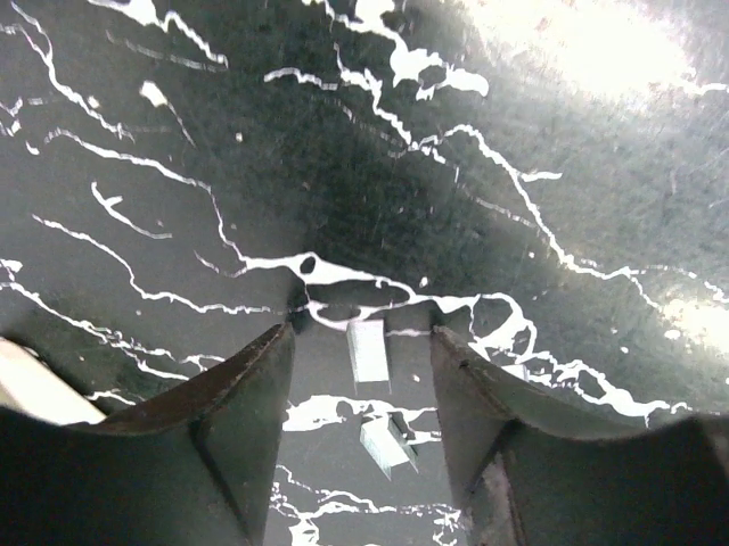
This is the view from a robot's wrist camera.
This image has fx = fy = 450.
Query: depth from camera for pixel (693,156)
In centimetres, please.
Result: 11.9 cm.
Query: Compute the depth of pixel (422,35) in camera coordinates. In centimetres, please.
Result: 11.2 cm.
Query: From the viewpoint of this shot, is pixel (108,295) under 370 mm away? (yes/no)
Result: Yes.
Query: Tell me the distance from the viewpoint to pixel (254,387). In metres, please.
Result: 0.095 m.
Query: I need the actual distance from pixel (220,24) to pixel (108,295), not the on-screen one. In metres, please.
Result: 0.098 m.
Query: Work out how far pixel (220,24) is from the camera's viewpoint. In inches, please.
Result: 4.5 in.
